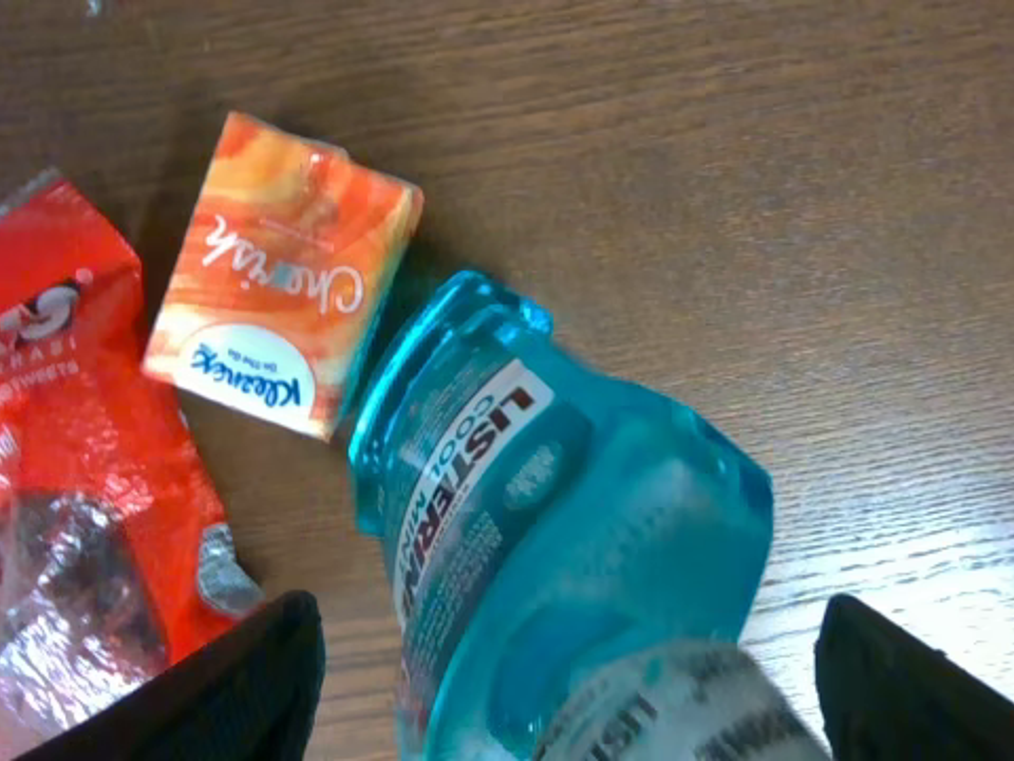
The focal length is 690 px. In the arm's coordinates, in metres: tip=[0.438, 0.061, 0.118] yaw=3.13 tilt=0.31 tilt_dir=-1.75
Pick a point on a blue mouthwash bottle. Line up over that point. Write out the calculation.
Blue mouthwash bottle: at (552, 527)
Where the gripper would land: (562, 629)
Offset right in the image ≈ -0.001 m
Offset up in the image ≈ 0.011 m
Image right, in the arm's axes = (cos(yaw), sin(yaw)) = (cos(3.13), sin(3.13)) = (-1.000, 0.012)
Image up, in the arm's axes = (-sin(yaw), cos(yaw)) = (-0.012, -1.000)
Move = offset right × image right + offset up × image up = -0.001 × (-1.000, 0.012) + 0.011 × (-0.012, -1.000) = (0.001, -0.011) m
Goal = tip + move = (0.438, 0.061) + (0.001, -0.011) = (0.439, 0.050) m
Length of the move = √(0.001² + (-0.011)²) = 0.011 m
Lined up before moving (within 0.02 m)? 0.011 < 0.02, so yes
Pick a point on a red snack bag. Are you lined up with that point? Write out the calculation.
Red snack bag: at (22, 442)
Where the gripper would land: (562, 629)
Offset right in the image ≈ -0.138 m
Offset up in the image ≈ 0.007 m
Image right, in the arm's axes = (cos(yaw), sin(yaw)) = (cos(3.13), sin(3.13)) = (-1.000, 0.012)
Image up, in the arm's axes = (-sin(yaw), cos(yaw)) = (-0.012, -1.000)
Move = offset right × image right + offset up × image up = -0.138 × (-1.000, 0.012) + 0.007 × (-0.012, -1.000) = (0.138, -0.009) m
Goal = tip + move = (0.438, 0.061) + (0.138, -0.009) = (0.576, 0.052) m
Length of the move = √(0.138² + (-0.009)²) = 0.138 m
Lined up (within 0.02 m)? 0.138 ≥ 0.02, so no
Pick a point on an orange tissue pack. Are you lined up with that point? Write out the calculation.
Orange tissue pack: at (284, 275)
Where the gripper would land: (562, 629)
Offset right in the image ≈ -0.072 m
Offset up in the image ≈ 0.051 m
Image right, in the arm's axes = (cos(yaw), sin(yaw)) = (cos(3.13), sin(3.13)) = (-1.000, 0.012)
Image up, in the arm's axes = (-sin(yaw), cos(yaw)) = (-0.012, -1.000)
Move = offset right × image right + offset up × image up = -0.072 × (-1.000, 0.012) + 0.051 × (-0.012, -1.000) = (0.071, -0.052) m
Goal = tip + move = (0.438, 0.061) + (0.071, -0.052) = (0.509, 0.009) m
Length of the move = √(0.071² + (-0.052)²) = 0.088 m
Lined up (within 0.02 m)? 0.088 ≥ 0.02, so no
